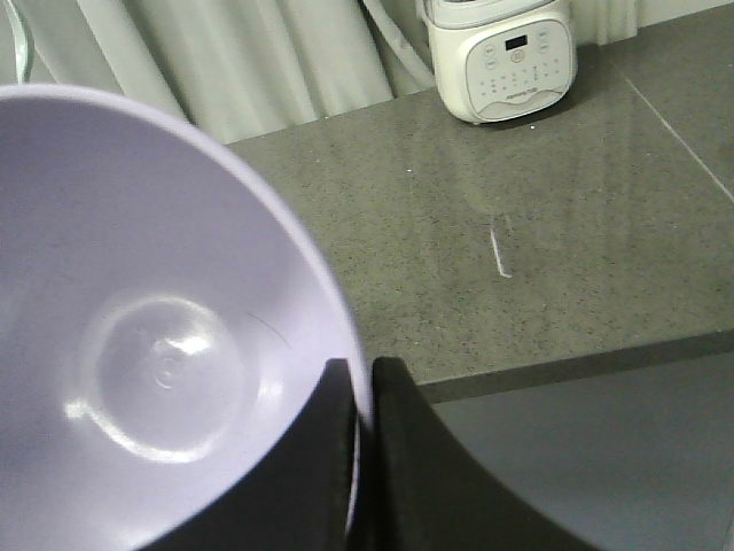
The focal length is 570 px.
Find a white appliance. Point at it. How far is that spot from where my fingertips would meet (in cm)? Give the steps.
Where the fingertips would meet: at (366, 398), depth ≈ 12.0 cm
White appliance: at (502, 54), depth ≈ 77.9 cm
Ahead = object depth - fingertip depth = 77.9 - 12.0 = 65.9 cm
Right of the fingertips ≈ 18.6 cm
Down from the fingertips ≈ -30.7 cm
Straight-line distance = √(ahead² + right² + down²) = √(65.9² + 18.6² + (-30.7)²) = 75.0 cm
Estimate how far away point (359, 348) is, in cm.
11.8
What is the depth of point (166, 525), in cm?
15.4
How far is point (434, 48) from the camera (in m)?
0.873
